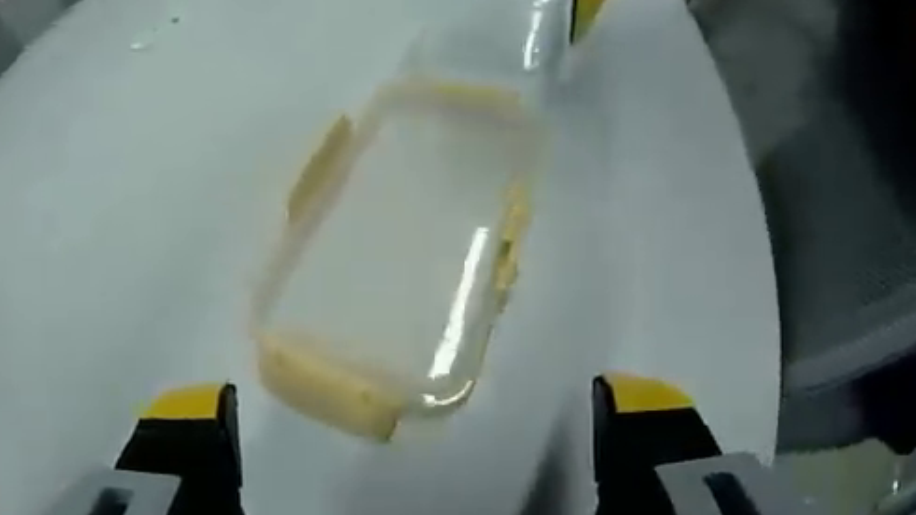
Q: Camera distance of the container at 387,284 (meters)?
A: 0.181
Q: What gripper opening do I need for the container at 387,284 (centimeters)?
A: 12.0
